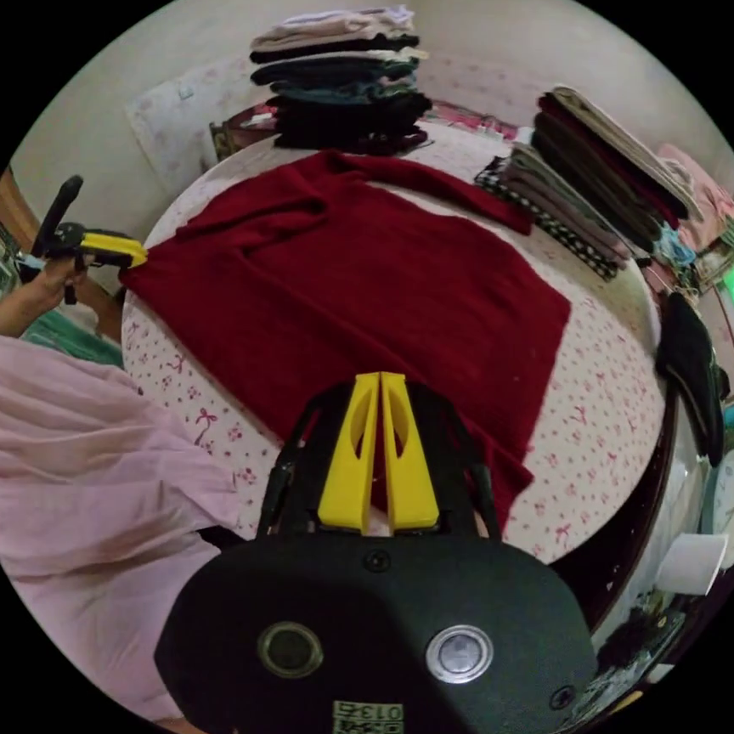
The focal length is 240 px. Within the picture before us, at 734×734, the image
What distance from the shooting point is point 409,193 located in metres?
0.38

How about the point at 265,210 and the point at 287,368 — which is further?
the point at 265,210

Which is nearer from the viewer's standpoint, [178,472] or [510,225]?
[178,472]

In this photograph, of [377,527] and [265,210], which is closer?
[377,527]

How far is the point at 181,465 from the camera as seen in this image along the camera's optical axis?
7.29 inches

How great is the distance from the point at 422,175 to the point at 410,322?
325 millimetres

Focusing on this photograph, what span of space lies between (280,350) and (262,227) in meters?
0.21

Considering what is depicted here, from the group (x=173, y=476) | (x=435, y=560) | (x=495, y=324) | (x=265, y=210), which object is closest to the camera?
(x=435, y=560)

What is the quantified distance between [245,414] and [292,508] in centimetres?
19.7

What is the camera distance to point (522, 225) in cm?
33.8

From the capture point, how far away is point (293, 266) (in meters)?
0.28

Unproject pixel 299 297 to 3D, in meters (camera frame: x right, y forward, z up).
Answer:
(-0.078, 0.262, 0.080)

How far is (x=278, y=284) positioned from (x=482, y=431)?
0.926ft

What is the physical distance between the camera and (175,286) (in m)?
0.28

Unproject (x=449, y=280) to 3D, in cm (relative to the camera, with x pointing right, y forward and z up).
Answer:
(10.3, 27.7, 10.9)

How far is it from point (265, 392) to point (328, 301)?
0.12 m

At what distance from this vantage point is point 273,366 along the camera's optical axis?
0.24 meters

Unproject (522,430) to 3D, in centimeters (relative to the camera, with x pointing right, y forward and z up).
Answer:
(16.3, 21.2, -6.5)

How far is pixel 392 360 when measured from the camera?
23.1 cm

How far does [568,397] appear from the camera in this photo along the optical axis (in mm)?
233

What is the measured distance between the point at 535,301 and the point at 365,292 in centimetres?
23.2

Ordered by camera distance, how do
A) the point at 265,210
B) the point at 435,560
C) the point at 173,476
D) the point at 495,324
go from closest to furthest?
the point at 435,560 < the point at 173,476 < the point at 495,324 < the point at 265,210

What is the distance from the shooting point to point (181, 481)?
0.18 meters
